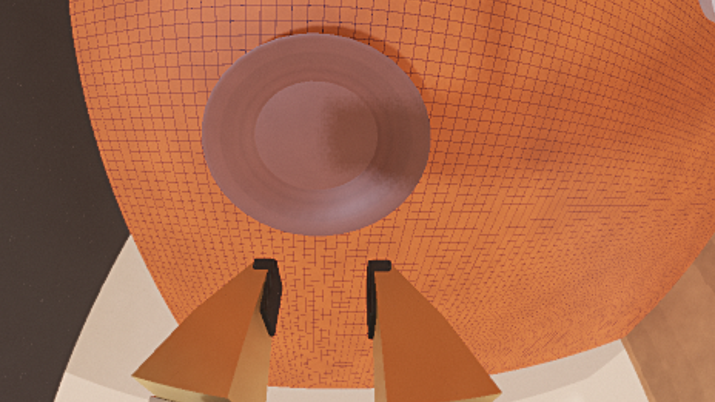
[request] For the log: distance between the plate at (316, 134) and pixel (173, 168)?
[reply] Approx. 11 cm
[request] What's the 3D distance pixel (62, 270) to pixel (234, 196)?
[reply] Approx. 56 cm
[request] Between the plate at (316, 134) and pixel (62, 270), what's closest to the camera?
[reply] The plate at (316, 134)
[request] Camera-to-pixel (234, 196) range?
[reply] Approx. 22 cm
[request] Tell me the distance between the camera and pixel (173, 168).
[reply] Approx. 22 cm
